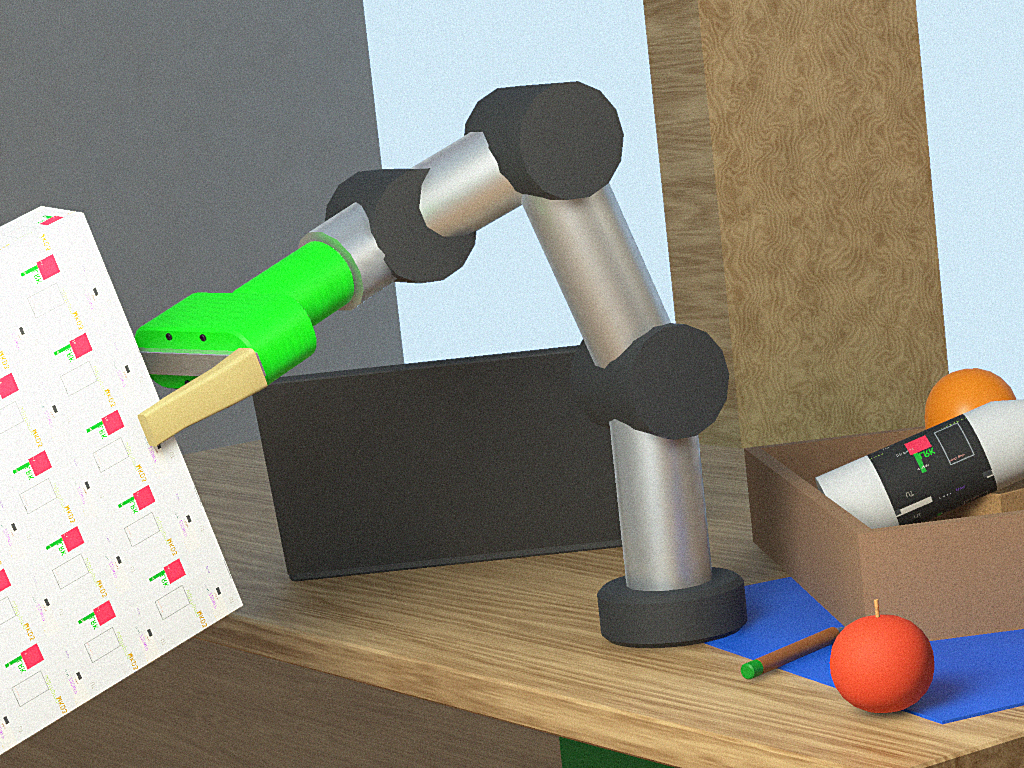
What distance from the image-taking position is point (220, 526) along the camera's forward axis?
2.478 meters

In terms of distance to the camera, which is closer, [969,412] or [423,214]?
[423,214]

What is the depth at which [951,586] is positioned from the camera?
1.724 meters

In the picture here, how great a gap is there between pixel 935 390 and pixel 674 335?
1.097ft

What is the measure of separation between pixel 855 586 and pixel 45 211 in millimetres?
569

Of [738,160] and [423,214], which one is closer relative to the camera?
[423,214]

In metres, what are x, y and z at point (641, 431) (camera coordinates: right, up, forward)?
(0.086, -0.032, 1.789)

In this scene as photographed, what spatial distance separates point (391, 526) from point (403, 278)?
1.342 feet

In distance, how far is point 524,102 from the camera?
1.723 m

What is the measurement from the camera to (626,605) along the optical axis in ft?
5.879

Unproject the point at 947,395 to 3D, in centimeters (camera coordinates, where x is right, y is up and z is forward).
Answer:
(32.5, -0.9, 201.2)

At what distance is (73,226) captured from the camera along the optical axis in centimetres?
156.8

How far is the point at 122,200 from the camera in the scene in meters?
6.384

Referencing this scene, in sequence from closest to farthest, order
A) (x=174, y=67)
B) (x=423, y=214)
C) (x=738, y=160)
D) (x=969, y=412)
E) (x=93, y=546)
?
(x=93, y=546), (x=423, y=214), (x=969, y=412), (x=738, y=160), (x=174, y=67)

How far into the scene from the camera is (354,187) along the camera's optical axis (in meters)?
1.808

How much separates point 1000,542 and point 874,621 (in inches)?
7.92

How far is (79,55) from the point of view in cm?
626.5
